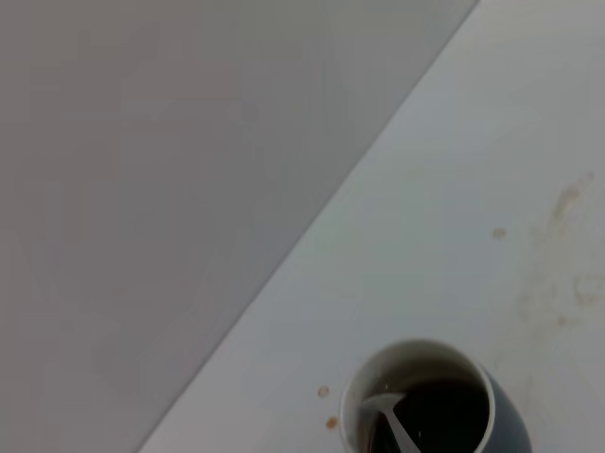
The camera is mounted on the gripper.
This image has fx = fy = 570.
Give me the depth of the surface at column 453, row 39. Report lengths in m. Approx. 0.653 m
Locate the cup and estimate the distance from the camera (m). column 364, row 401, 0.352 m
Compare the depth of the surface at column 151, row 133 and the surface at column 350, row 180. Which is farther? The surface at column 350, row 180
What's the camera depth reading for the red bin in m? No red bin in view, so I can't say.
